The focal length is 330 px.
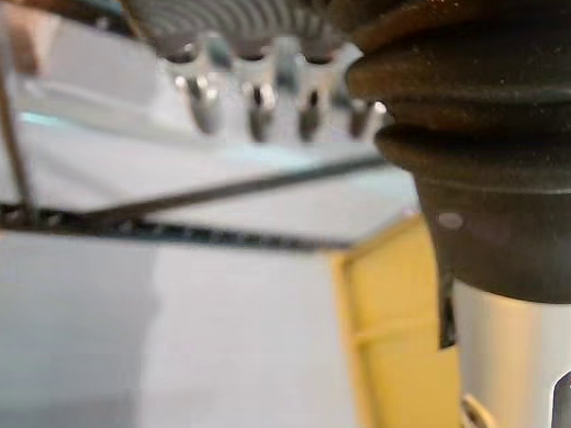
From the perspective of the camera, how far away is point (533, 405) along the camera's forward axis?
0.231ft

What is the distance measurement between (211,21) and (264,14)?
0.01 meters

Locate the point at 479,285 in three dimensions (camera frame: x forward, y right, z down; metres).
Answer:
(0.063, 0.036, 0.013)

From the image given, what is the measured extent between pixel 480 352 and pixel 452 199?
0.100ft

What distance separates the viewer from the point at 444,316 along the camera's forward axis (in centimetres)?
7.4

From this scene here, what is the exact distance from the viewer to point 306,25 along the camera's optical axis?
8.9 centimetres

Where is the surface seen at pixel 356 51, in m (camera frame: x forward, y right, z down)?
(0.104, 0.022, -0.051)

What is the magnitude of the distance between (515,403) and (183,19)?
12.0 centimetres

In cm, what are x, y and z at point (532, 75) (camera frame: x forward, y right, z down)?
(4.6, 3.3, -1.9)

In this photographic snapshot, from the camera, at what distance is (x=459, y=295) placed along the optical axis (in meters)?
0.07

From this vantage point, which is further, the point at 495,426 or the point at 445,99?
the point at 495,426

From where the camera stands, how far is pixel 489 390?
0.08m

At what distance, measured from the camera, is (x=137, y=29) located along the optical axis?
94 mm

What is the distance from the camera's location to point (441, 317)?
0.07 metres

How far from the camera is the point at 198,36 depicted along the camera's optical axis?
0.10 m

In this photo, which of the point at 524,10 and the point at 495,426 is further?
the point at 495,426

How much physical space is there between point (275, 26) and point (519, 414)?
4.25 inches

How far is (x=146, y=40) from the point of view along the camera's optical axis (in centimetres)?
9.9

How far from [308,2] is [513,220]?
0.06 metres
